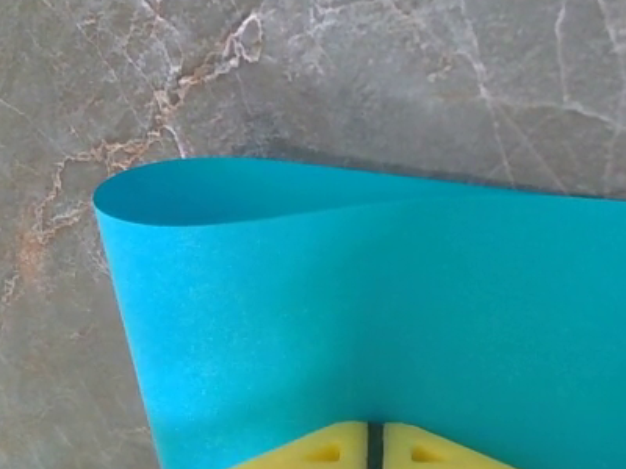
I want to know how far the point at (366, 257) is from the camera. Somewhere near 8.4 centimetres.
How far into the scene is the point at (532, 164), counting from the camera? About 6.8 centimetres from the camera.
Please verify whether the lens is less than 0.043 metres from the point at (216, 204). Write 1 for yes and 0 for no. 0
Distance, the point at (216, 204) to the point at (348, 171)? They're about 2.3 centimetres apart.
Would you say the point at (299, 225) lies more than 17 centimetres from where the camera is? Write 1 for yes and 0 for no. 0
